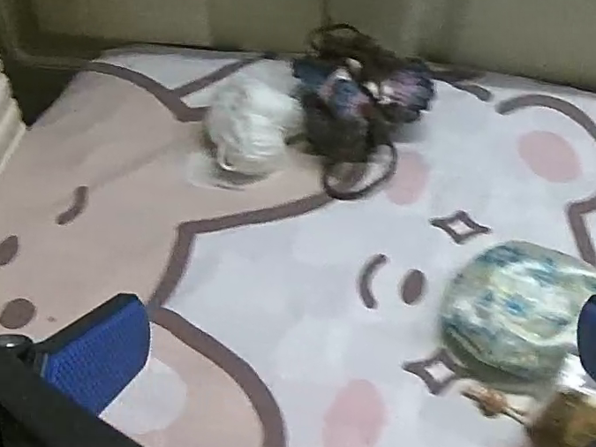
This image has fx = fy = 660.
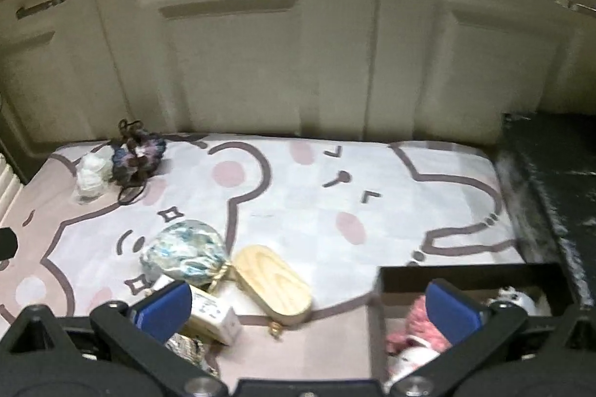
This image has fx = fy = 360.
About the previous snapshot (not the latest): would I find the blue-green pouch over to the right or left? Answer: Right.
